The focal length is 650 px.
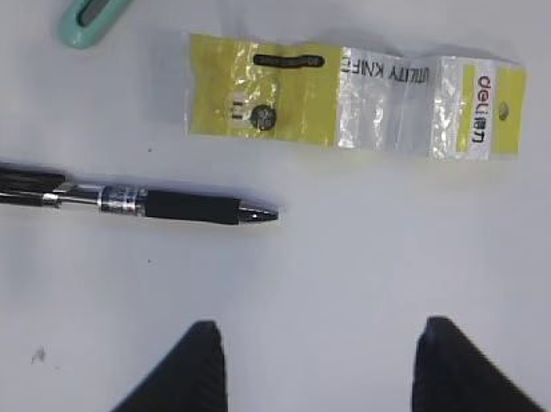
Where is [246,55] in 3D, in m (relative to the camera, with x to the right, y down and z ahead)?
(-0.012, -0.061, 0.264)

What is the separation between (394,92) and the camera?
0.861 ft

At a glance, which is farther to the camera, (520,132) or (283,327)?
(283,327)

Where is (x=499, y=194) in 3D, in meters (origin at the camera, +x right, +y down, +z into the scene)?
(0.093, -0.005, 0.266)

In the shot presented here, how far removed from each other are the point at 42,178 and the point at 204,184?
0.066m

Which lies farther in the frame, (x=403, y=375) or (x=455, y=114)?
(x=403, y=375)

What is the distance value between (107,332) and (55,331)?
2.2cm

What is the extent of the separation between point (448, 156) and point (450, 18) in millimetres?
58

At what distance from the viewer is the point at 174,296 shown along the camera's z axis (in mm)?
285

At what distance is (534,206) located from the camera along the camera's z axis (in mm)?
266

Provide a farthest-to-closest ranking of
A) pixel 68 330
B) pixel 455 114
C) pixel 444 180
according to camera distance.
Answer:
pixel 68 330 > pixel 444 180 > pixel 455 114

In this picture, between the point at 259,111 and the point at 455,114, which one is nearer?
the point at 455,114

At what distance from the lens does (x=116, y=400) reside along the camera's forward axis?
294mm

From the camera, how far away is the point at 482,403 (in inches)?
3.36

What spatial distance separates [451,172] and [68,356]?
182 millimetres

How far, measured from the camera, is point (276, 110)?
10.58 inches

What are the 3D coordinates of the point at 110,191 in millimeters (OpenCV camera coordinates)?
(-67, -6, 274)

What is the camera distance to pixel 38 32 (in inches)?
10.84

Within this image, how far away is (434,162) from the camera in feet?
0.875

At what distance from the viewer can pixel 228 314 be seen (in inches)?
11.19

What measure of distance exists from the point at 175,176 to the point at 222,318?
0.064 m

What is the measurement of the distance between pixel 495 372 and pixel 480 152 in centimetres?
16.8

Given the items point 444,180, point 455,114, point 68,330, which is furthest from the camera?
point 68,330
